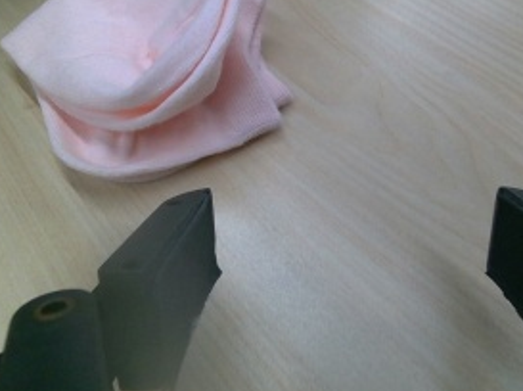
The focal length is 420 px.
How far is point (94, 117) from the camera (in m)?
0.128
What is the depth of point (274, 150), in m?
0.143
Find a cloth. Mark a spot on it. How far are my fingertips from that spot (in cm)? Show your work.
Where the fingertips would meet: at (348, 213), depth ≈ 11.2 cm
Cloth: at (135, 50), depth ≈ 15.1 cm
Forward = object depth − fingertip depth = 15.1 − 11.2 = 3.9 cm
Right of the fingertips ≈ -7.4 cm
Down from the fingertips ≈ -5.7 cm
Total distance = √(forward² + right² + down²) = √(3.9² + (-7.4)² + (-5.7)²) = 10.1 cm
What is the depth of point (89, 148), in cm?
13.6
